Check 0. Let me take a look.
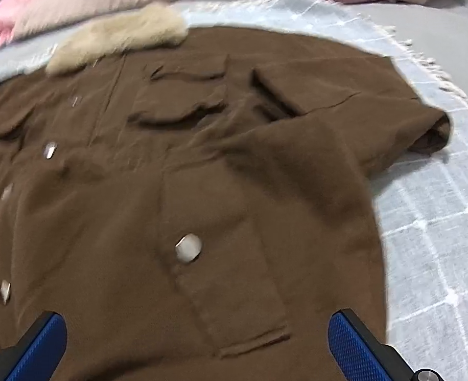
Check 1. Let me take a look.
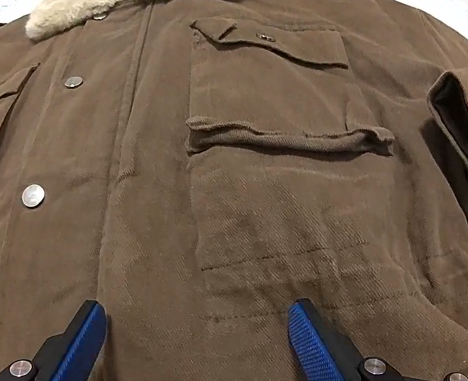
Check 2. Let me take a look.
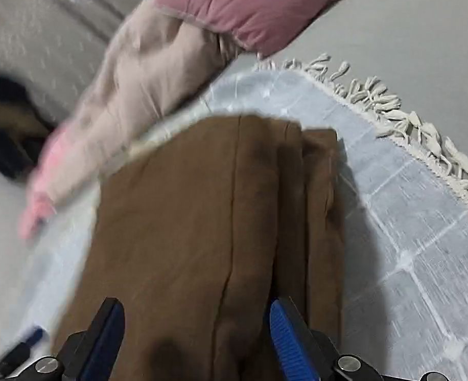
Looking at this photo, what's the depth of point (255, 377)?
4.6 inches.
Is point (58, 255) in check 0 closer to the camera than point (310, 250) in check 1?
Nope.
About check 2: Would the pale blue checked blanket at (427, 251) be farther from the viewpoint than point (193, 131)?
Nope.
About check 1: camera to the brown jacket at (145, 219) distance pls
6.2 inches.
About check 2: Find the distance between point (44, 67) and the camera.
73.1 inches.
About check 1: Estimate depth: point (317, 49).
8.9 inches.
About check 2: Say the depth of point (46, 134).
76.2 inches.
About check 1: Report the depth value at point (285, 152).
6.8 inches.
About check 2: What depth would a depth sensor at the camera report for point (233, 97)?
20.5 inches.
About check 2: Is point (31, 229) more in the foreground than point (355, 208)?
Nope.
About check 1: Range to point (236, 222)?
6.0 inches.
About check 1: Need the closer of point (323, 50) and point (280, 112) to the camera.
Point (280, 112).
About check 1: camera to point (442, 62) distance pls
8.9 inches.
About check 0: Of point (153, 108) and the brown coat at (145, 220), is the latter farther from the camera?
Nope.
